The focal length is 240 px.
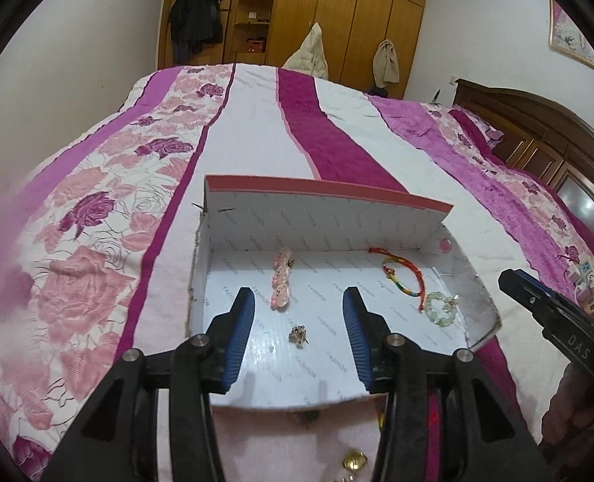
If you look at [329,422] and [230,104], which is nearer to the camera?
[329,422]

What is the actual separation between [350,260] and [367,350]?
0.641 ft

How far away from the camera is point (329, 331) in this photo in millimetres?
193

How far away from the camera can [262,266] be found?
233mm

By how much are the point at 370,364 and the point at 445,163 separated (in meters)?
0.82

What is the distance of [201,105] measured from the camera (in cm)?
67.0

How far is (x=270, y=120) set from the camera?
62.0 centimetres

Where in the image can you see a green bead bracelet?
[441, 308]

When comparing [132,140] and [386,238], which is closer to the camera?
[386,238]

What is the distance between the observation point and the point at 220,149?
411 mm

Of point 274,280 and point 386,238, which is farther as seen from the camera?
point 386,238

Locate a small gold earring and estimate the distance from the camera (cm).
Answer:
[299,334], 18.2 cm

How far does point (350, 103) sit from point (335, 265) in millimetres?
951

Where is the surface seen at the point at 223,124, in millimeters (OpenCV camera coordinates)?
(-185, -292, 532)

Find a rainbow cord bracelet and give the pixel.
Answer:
(402,278)

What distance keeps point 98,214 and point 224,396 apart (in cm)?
25.7

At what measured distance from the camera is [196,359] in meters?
0.07

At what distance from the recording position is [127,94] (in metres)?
1.60

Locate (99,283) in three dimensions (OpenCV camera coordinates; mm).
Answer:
(-194, 43, 174)

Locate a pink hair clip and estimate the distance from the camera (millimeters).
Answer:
[283, 288], 205 millimeters

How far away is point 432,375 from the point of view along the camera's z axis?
58mm

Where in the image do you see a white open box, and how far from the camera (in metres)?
(328,206), 0.223 metres
